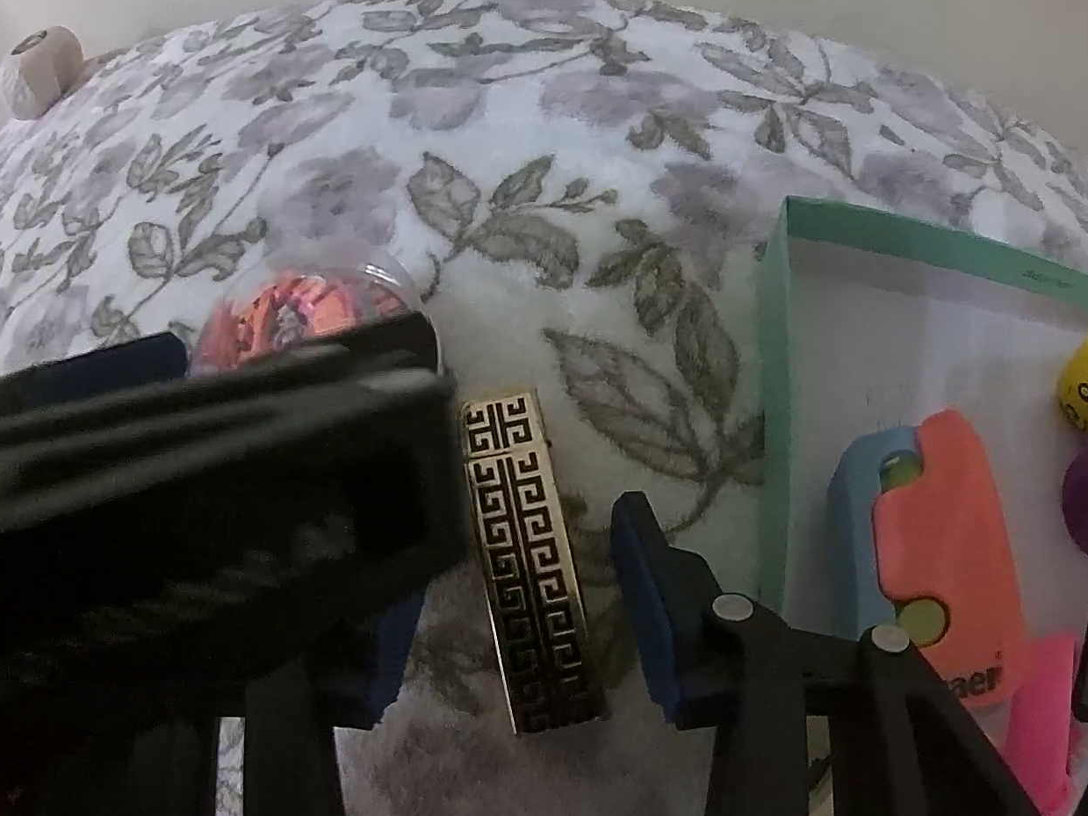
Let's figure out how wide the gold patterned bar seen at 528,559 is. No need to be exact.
2 cm
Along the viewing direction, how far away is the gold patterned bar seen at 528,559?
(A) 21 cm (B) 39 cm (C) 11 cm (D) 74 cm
(C)
